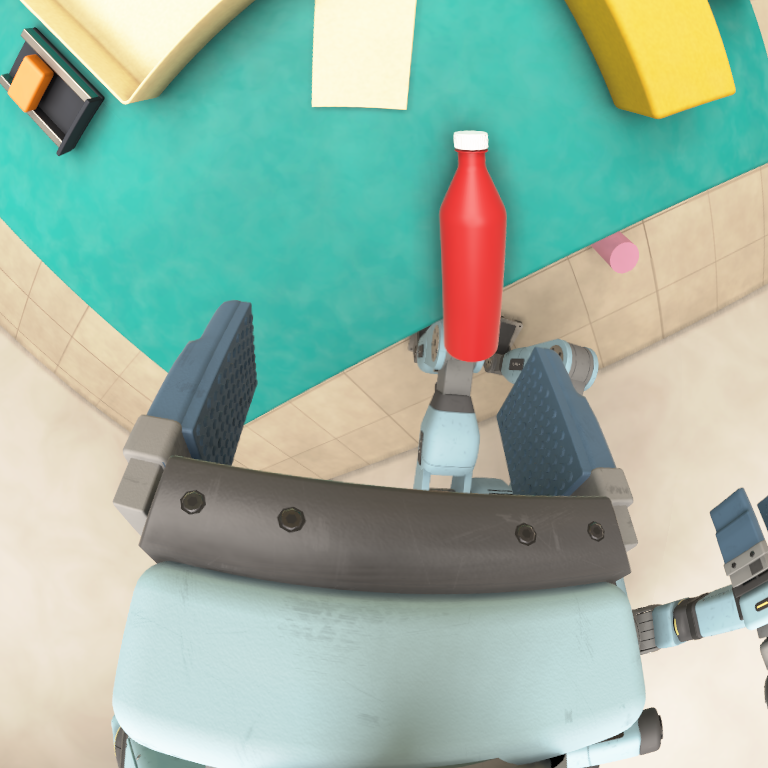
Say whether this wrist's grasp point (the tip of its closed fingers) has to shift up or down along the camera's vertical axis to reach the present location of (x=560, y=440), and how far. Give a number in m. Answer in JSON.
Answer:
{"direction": "down", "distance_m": 0.023}

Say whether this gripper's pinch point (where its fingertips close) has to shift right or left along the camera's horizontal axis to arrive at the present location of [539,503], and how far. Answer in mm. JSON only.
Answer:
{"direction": "right", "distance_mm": 30}

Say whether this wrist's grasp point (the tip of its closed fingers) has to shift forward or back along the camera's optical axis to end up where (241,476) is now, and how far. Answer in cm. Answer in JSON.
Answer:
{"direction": "back", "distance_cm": 6.8}

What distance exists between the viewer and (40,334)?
1.446 meters

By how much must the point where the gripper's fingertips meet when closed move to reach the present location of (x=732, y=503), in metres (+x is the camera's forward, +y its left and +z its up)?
(0.072, -0.279, -0.103)

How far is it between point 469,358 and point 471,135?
27.0 centimetres

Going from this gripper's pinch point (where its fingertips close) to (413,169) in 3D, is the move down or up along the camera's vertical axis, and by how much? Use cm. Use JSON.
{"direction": "up", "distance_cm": 23.2}

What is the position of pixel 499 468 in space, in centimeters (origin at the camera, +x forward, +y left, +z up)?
(162.1, -51.8, -37.9)

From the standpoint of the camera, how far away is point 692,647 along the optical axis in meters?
0.702

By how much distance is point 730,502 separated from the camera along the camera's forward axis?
205 millimetres

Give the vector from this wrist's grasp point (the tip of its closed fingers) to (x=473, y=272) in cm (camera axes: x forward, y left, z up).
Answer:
(25.8, -9.4, 11.4)

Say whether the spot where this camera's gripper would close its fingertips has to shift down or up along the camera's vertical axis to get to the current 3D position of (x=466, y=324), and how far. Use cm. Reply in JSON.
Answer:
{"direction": "up", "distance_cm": 6.4}

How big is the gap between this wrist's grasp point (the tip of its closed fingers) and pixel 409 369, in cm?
148.4

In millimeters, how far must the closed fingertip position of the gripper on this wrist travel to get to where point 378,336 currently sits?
419

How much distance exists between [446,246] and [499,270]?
0.065 meters

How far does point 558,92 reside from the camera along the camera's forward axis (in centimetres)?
29.5

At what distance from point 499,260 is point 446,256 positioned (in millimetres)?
59

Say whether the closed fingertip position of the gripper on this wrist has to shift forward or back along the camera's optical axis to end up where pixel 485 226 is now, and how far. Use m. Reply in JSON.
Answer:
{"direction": "forward", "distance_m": 0.219}

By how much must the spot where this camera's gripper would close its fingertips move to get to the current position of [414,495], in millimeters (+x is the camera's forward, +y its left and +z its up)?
(-64, -4, -27)

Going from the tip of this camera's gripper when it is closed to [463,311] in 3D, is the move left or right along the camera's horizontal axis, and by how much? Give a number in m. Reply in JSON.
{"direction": "right", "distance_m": 0.091}
